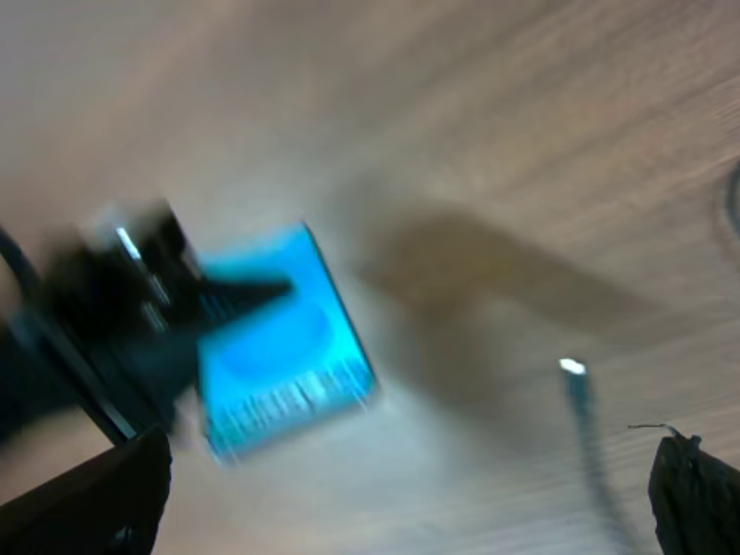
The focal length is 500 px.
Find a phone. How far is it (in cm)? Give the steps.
Position in the image: (287, 372)
Endpoints: (201, 366), (343, 306)
Span in pixels = √((343 - 201)² + (366 - 306)²) = 154 px
Actual span ≈ 6.9 cm
Depth = focal length · actual span / span in pixels = 500 · 6.9 / 154 = 22.4 cm
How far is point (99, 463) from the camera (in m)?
0.08
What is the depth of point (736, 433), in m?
0.29
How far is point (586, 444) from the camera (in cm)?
32.5
